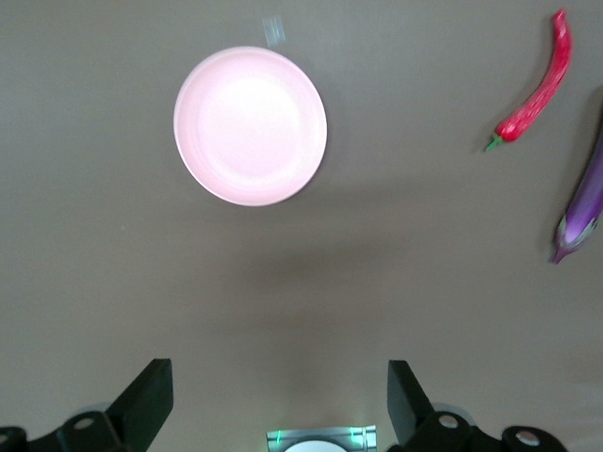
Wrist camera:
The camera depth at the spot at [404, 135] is 49 cm.
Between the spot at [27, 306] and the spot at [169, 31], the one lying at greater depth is the spot at [27, 306].
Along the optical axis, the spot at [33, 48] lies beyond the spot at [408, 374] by 33 cm.
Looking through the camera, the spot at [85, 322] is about 59 cm away.
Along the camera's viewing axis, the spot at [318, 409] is 63 cm out.
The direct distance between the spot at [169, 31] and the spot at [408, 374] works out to 49 cm.
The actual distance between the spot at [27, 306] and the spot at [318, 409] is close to 51 cm.
